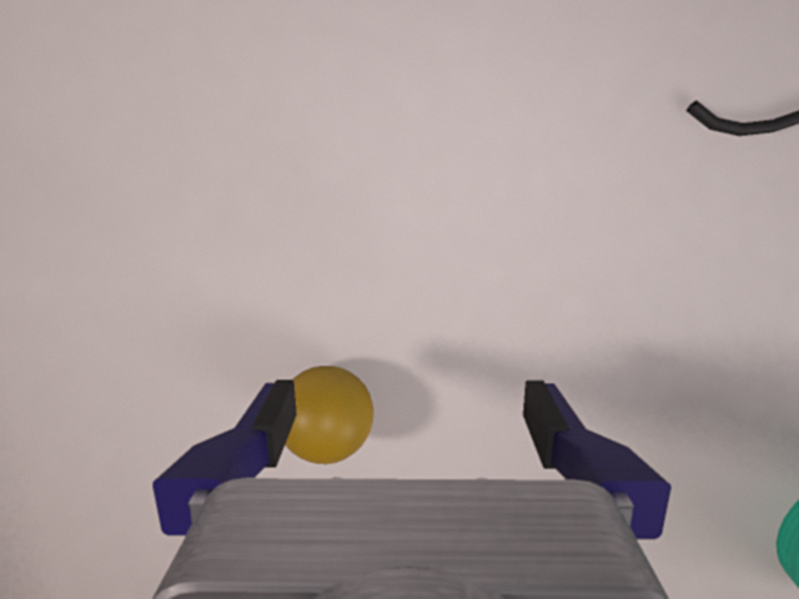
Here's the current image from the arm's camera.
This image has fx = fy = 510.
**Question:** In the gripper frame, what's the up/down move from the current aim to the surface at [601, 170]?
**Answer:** 74 mm up.

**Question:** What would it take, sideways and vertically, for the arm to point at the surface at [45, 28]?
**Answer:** I'd say 141 mm to the left and 127 mm up.

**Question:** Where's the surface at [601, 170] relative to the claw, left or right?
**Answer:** Should be right.

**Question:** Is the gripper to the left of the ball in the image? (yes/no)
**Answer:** no

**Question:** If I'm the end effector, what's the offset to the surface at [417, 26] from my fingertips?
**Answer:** 2 mm to the right, 126 mm up and 54 mm forward from the fingertips.

